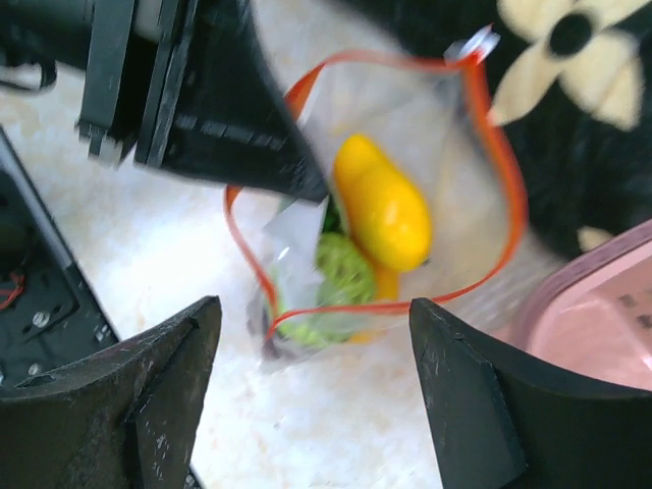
Prompt: whether the spot at pixel column 420, row 304 is farther from the viewer than the spot at pixel column 116, row 290
Response: no

Prompt: Is the spot at pixel column 507, row 433 less than 10 cm away from where the picture was taken?
Response: yes

Prompt: How much distance separates the camera from the spot at pixel column 10, row 144?
Response: 46.7 cm

Prompt: Which one is closer to the lens, the spot at pixel column 593, row 73 or the spot at pixel column 251, row 346, in this image?
Response: the spot at pixel column 593, row 73

Prompt: distance camera the spot at pixel column 419, row 182
Response: 42.7 cm

